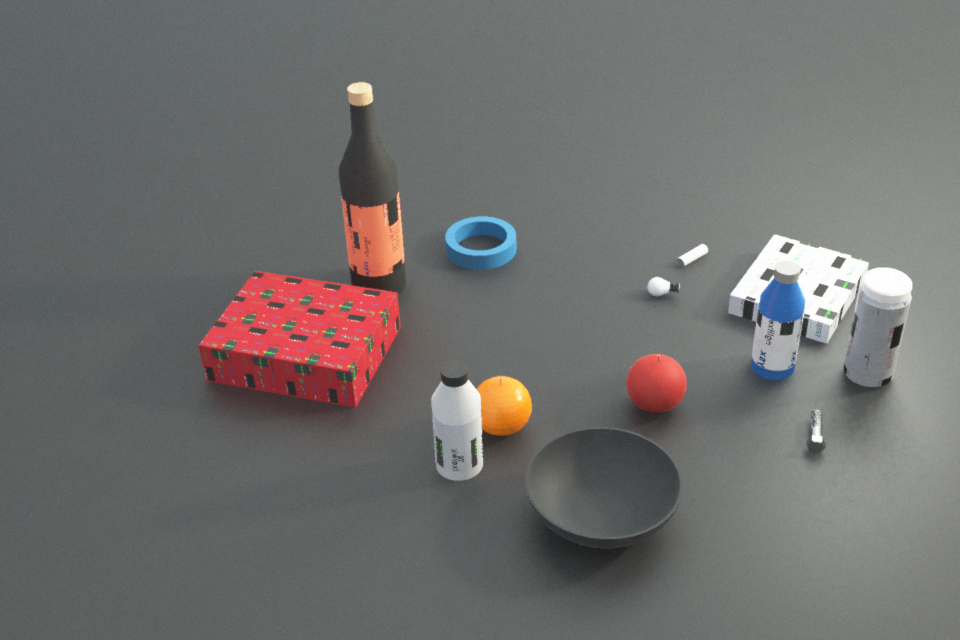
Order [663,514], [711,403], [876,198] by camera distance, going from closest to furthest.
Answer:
1. [663,514]
2. [711,403]
3. [876,198]

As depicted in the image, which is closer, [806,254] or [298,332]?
[298,332]

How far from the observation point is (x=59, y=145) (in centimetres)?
204.0

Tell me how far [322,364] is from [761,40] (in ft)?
4.043

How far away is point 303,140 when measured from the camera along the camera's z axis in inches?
79.88

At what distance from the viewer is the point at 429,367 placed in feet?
5.079

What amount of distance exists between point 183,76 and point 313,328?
91.0 centimetres

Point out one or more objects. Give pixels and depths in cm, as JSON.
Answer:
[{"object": "bottle", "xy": [779, 323], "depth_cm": 145.6}, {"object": "box", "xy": [301, 338], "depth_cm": 150.8}]

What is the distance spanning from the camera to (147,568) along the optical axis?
51.01 inches

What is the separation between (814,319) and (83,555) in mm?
924

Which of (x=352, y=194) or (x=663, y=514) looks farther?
(x=352, y=194)

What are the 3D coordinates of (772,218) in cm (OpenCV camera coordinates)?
(43.3, -15.0, 179.9)

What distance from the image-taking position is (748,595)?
4.078 ft

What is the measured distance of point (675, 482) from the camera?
52.03 inches

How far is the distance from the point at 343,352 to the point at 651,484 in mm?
407

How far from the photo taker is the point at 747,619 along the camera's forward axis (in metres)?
1.219

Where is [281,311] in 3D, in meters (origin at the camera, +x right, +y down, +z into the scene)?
(-0.254, -0.011, 1.554)

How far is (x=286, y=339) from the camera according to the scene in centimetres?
150.7
